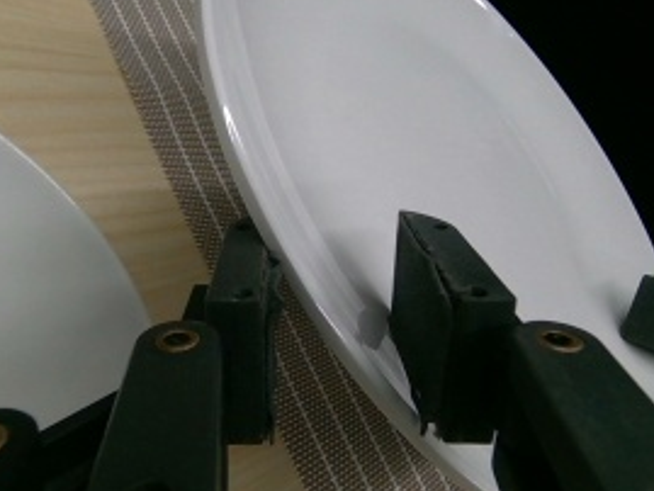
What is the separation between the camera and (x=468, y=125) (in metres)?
0.203

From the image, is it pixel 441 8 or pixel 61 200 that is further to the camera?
pixel 441 8

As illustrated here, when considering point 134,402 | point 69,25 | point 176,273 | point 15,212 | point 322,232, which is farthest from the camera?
point 69,25

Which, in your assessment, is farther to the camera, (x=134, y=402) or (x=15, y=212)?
(x=15, y=212)

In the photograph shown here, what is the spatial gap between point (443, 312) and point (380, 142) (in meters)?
0.097

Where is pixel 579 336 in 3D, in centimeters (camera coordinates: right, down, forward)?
(3.3, 1.2, 7.0)

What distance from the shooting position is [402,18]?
197mm

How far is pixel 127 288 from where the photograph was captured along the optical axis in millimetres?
140

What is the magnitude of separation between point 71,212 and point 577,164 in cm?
20.3

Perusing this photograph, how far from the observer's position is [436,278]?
81 mm

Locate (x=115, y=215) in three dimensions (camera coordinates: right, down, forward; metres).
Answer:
(-0.073, -0.010, 0.176)

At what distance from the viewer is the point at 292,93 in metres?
0.137

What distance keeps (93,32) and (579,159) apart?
21.7cm

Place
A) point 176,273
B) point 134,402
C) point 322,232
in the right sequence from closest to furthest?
1. point 134,402
2. point 322,232
3. point 176,273

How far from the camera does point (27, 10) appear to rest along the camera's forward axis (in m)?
0.199

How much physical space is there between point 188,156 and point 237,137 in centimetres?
13.3

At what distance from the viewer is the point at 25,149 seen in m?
0.166

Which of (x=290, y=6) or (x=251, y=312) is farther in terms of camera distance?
(x=290, y=6)

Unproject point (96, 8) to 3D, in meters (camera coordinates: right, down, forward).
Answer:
(-0.103, -0.106, 0.225)

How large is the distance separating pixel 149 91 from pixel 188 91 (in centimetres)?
2.1

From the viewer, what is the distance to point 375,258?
0.418 ft

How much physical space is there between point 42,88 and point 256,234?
14.0cm

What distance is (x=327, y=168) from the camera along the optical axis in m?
0.135
